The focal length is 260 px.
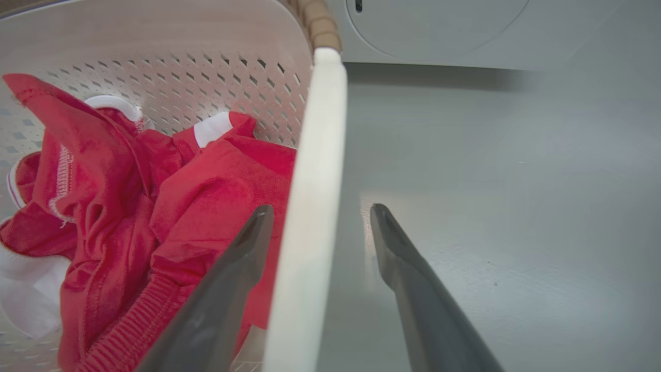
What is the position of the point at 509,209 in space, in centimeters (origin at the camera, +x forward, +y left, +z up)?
(20.6, -14.6, -0.3)

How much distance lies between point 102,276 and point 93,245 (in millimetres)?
22

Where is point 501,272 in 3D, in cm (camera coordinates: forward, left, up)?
(19.6, -13.2, -5.1)

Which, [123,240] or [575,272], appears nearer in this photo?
[123,240]

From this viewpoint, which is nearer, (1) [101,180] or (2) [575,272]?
(1) [101,180]

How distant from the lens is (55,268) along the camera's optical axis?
17.3cm

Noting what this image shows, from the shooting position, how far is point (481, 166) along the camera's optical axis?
219mm

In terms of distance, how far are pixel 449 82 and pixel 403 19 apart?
76 mm

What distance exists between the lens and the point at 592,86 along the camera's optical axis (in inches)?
8.49

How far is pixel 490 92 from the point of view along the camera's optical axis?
0.23 meters

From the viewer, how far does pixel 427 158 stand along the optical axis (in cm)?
23.2

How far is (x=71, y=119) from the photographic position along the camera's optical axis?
0.15 metres

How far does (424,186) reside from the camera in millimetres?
226

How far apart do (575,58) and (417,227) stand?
0.22 meters

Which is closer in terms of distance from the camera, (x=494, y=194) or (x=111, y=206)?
(x=111, y=206)

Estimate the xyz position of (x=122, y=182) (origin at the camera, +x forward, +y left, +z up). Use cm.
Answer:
(15.6, 13.0, 1.5)

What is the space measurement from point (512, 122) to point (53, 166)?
0.35m

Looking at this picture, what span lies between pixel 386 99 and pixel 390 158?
0.06 metres

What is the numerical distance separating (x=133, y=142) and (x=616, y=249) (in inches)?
13.94

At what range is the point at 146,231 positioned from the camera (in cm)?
15.3

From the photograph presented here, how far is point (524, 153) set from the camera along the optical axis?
8.44 inches
